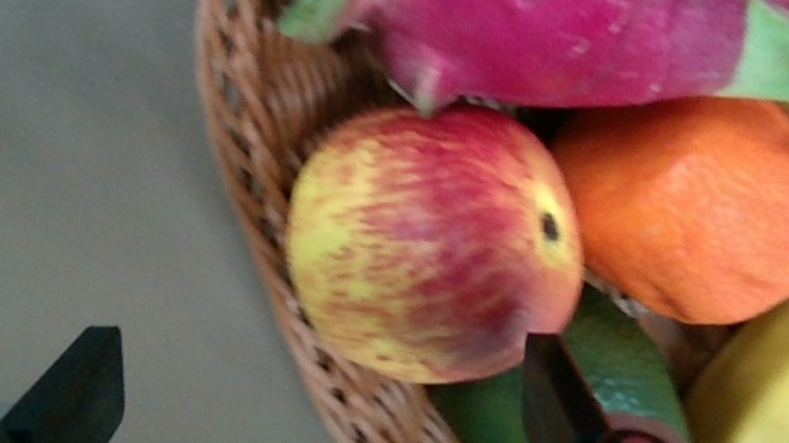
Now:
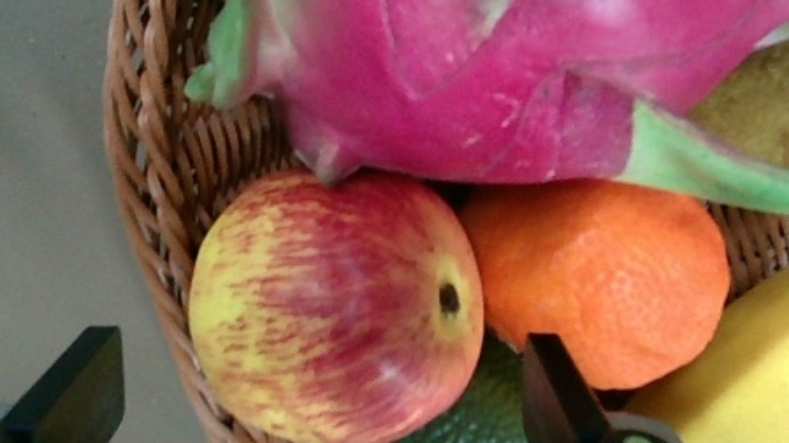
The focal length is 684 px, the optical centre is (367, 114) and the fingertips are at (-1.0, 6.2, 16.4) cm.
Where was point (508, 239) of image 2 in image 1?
[604, 171]
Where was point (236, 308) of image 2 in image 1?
[340, 237]
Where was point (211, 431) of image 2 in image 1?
[309, 373]
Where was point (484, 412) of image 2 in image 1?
[581, 350]
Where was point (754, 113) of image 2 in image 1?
out of view
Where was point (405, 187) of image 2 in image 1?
[499, 119]
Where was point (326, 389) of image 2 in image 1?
[435, 313]
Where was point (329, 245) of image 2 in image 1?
[431, 170]
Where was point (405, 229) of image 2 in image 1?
[504, 156]
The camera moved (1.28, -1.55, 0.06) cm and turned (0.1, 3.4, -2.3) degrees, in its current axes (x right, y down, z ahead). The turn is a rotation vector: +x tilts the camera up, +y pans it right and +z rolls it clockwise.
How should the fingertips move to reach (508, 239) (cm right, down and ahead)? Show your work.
In image 1: (604, 171)
Lens distortion: small
Without the rotation = (604, 171) rotated by (-0.1, -3.4, 2.3) degrees = (557, 180)
Disparity in y = 180 − 239 = -59 px
Pixels from centre = 180 − 114 = 66 px
Depth = (focal length × move down − pixels from centre × move ahead) ÷ disparity = (684 × (-1.55) − 66 × 0.06) ÷ (-59) = (-1060.2 − 3.96) ÷ (-59) = -1064.16 ÷ (-59) = 18.0 cm
Right of the camera = (x − centre x) × depth ÷ focal length = (508 − 367) × 18.0 ÷ 684 = 3.7 cm
Down from the camera = (y − centre y) × depth ÷ focal length = (239 − 114) × 18.0 ÷ 684 = 3.3 cm
Offset = (right, down, depth) − fingertips = (3.7, 3.3, 18.0) − (-1.0, 6.2, 16.4) = (4.7, -2.9, 1.6) cm
Between the fingers? no
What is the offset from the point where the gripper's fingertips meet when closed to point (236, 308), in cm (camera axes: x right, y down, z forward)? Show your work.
In image 1: (340, 237)
Lens distortion: small
Without the rotation = (340, 237) rotated by (-0.1, -3.4, 2.3) degrees = (294, 237)
Disparity in y = 237 − 308 = -71 px
Pixels from centre = 237 − 114 = 123 px
Depth = (focal length × move down − pixels from centre × move ahead) ÷ disparity = (684 × (-1.55) − 123 × 0.06) ÷ (-71) = (-1060.2 − 7.38) ÷ (-71) = -1067.58 ÷ (-71) = 15.0 cm
Right of the camera = (x − centre x) × depth ÷ focal length = (236 − 367) × 15.0 ÷ 684 = -2.9 cm
Down from the camera = (y − centre y) × depth ÷ focal length = (308 − 114) × 15.0 ÷ 684 = 4.3 cm
Offset = (right, down, depth) − fingertips = (-2.9, 4.3, 15.0) − (-1.0, 6.2, 16.4) = (-1.9, -1.9, -1.4) cm
Between the fingers? no
